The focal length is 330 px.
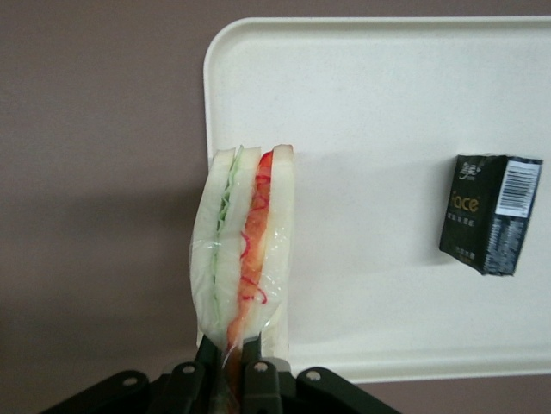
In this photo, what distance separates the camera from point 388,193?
249mm

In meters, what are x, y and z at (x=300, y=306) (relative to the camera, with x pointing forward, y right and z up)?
(0.261, 0.017, -0.074)

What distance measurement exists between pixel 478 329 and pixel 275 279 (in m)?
0.224

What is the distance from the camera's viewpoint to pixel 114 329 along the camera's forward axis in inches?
10.23

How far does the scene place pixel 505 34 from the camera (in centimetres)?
23.2

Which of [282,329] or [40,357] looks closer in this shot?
[282,329]

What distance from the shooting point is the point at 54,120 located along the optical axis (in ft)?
0.762

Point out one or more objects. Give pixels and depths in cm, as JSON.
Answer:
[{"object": "sandwich", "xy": [244, 254], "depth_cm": 13.4}]

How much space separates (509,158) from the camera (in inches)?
7.65

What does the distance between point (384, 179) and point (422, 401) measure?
7.54 inches

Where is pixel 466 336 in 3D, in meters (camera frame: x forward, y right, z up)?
(0.271, 0.154, -0.102)

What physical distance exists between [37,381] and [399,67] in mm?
365

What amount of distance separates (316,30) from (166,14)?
10.2 cm

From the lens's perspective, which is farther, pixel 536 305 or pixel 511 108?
pixel 536 305

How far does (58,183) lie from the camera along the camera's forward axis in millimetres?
240

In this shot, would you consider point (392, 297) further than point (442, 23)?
Yes

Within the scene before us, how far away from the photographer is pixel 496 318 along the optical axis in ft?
0.885

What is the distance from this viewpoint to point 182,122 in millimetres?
236
